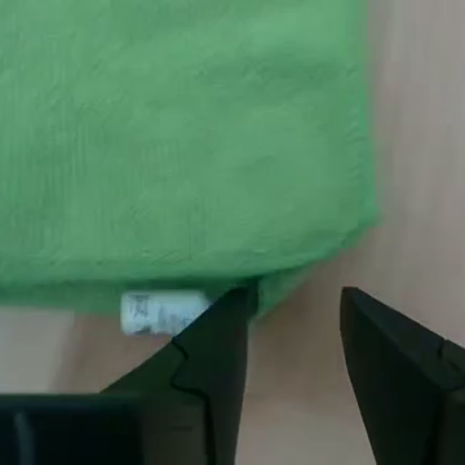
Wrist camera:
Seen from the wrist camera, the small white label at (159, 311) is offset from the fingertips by 35 mm to the left.
